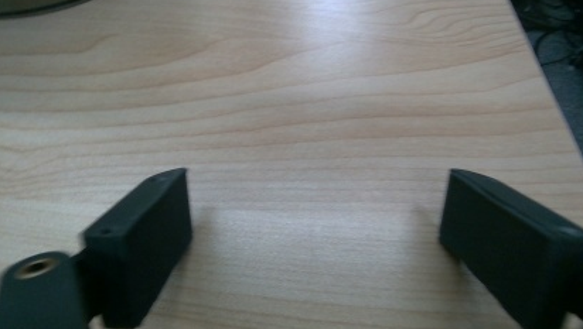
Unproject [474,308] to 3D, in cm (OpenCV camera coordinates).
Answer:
(5.6, 4.4, 9.4)

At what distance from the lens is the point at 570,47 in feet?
3.636

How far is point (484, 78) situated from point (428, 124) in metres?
0.041

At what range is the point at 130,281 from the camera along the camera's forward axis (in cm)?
6.1

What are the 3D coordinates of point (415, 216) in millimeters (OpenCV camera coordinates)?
(43, 18, 108)

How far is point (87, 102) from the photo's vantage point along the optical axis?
132 mm

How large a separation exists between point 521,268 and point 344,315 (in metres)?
0.050

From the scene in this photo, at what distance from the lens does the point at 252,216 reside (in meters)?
0.108

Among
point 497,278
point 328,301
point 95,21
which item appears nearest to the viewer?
point 497,278

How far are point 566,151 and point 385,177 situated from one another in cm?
7.4

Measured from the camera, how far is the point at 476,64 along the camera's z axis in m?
0.143

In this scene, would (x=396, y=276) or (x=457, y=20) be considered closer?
(x=396, y=276)

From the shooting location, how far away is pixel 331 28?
155 mm

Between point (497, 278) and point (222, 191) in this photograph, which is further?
point (222, 191)

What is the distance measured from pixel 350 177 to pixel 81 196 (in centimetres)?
9.9

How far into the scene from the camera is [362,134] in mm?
124

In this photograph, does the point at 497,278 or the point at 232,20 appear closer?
the point at 497,278

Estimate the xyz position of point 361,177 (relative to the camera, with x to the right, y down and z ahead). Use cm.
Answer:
(2.6, 0.5, 11.5)

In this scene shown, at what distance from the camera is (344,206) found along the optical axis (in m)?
0.109

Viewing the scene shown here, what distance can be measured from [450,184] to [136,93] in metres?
0.128

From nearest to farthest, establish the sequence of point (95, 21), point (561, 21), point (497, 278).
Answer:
point (497, 278)
point (95, 21)
point (561, 21)

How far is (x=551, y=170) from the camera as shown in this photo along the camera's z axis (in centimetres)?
11.7

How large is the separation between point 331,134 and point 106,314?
0.093m
